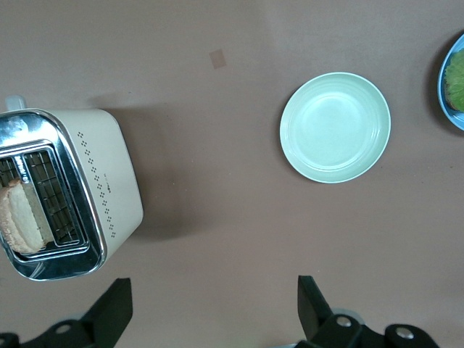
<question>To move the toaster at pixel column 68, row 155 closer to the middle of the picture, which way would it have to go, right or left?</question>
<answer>right</answer>
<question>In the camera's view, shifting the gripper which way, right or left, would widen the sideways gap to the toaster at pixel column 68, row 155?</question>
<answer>right</answer>
